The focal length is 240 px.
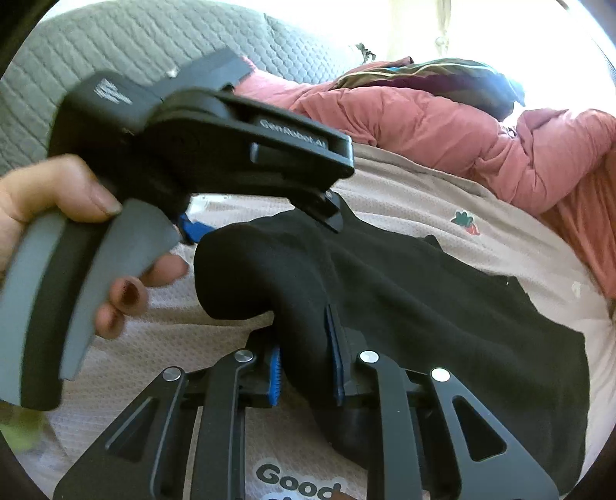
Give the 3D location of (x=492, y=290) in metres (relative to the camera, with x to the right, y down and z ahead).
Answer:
(0.199, 0.041, 0.192)

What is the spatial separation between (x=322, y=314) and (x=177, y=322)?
0.11m

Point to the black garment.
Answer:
[423, 300]

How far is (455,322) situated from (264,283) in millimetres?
163

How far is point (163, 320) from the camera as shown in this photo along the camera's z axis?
0.14 metres

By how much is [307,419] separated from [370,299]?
0.293 ft

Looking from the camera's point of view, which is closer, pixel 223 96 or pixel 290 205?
pixel 223 96

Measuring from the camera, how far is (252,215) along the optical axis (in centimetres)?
27.0

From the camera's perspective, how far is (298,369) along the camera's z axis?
0.09 meters

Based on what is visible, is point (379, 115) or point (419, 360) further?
point (379, 115)

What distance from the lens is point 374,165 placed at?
0.42 metres

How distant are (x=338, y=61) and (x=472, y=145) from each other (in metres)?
1.14

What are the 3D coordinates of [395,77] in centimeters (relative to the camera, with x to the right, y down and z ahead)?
(21.9, -42.7, 42.9)

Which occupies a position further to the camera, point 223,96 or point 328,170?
point 328,170

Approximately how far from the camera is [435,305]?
0.18 m

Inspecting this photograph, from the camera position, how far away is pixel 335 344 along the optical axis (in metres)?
0.09

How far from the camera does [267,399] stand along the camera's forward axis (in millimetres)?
64

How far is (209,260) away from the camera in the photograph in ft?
0.34
